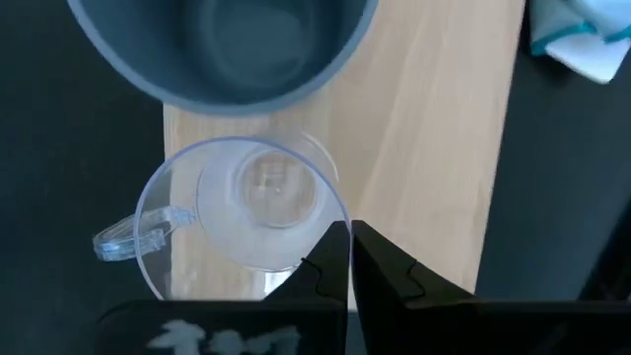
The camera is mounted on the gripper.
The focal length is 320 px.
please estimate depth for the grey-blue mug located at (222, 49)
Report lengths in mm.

173 mm.

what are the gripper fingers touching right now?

the fingertips are at the rim of the clear cup.

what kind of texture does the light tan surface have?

pale wood grain

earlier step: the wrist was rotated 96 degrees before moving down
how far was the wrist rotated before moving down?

96 degrees

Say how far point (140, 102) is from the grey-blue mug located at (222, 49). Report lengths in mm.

85 mm.

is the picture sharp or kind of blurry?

a bit soft and blurry

